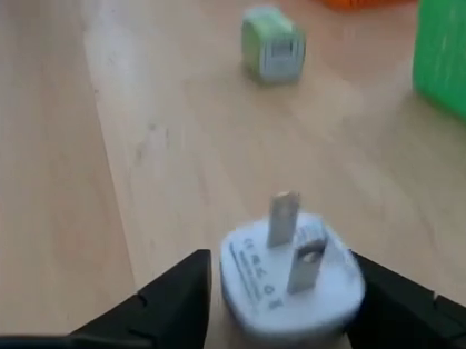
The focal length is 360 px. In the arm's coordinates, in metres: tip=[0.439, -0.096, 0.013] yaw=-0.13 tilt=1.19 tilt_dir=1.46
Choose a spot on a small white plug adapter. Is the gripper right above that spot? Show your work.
Small white plug adapter: at (290, 291)
Going straight down, the gripper lands at: (271, 288)
Gap right in the picture ≈ 0.001 m
Gap up in the picture ≈ -0.025 m
Picture right, in the arm's axes = (cos(yaw), sin(yaw)) = (cos(-0.13), sin(-0.13)) = (0.992, -0.130)
Picture up, in the arm's axes = (-sin(yaw), cos(yaw)) = (0.130, 0.992)
Move = gap right × picture right + gap up × picture up = 0.001 × (0.992, -0.130) + (-0.025) × (0.130, 0.992) = (-0.002, -0.025) m
New position = tip + move = (0.439, -0.096) + (-0.002, -0.025) = (0.437, -0.121) m
Distance to move = √((-0.002)² + (-0.025)²) = 0.025 m
Lined up (within 0.02 m)? 0.025 ≥ 0.02, so no
